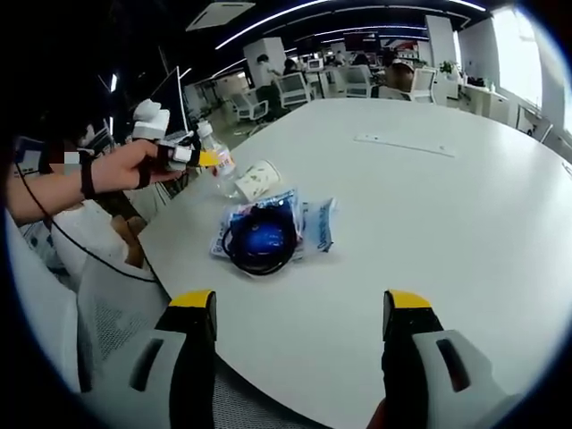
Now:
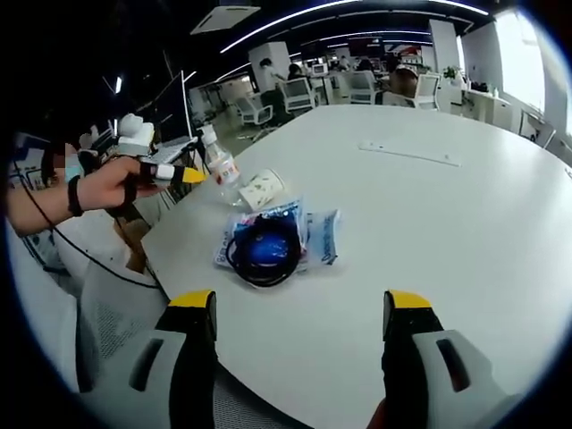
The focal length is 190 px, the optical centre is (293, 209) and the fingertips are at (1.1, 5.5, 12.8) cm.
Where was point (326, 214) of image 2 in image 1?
[322, 204]
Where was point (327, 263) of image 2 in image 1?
[323, 250]
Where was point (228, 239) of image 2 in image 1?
[224, 230]
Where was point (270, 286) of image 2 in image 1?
[266, 274]
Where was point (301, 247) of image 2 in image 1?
[297, 235]
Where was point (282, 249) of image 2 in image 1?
[278, 238]
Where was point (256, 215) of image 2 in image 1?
[252, 205]
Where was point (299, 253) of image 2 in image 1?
[295, 242]
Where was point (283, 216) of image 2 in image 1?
[279, 206]
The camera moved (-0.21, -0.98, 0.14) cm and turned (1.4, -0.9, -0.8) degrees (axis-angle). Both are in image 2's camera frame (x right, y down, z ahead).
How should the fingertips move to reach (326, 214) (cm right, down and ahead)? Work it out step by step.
Same point in image 1: (322, 204)
Lens distortion: small
With the camera's turn undone = (322, 204) rotated by (-1.4, 0.9, 0.8) degrees = (325, 209)
Parallax in y = 209 - 214 = -5 px, too small to triangulate
Estimated depth ~ 31.6 cm
Right of the camera = (x - centre x) * depth / focal length = (326 - 293) * 31.6 / 190 = 5.5 cm
Down from the camera = (y - centre y) * depth / focal length = (214 - 209) * 31.6 / 190 = 0.8 cm
From the fingertips = (right, down, depth) - fingertips = (5.5, 0.8, 31.6) - (1.1, 5.5, 12.8) = (4.4, -4.7, 18.8) cm
Between the fingers? no
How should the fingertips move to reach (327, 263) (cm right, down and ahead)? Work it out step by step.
Same point in image 1: (323, 250)
Lens distortion: small
With the camera's turn undone = (323, 250) rotated by (-1.4, 0.9, 0.8) degrees = (326, 255)
Parallax in y = 255 - 263 = -8 px, too small to triangulate
Estimated depth ~ 23.9 cm
Right of the camera ~ 4.4 cm
Down from the camera ~ 7.0 cm
From the fingertips = (right, down, depth) - fingertips = (4.4, 7.0, 23.9) - (1.1, 5.5, 12.8) = (3.3, 1.5, 11.1) cm
Between the fingers? no
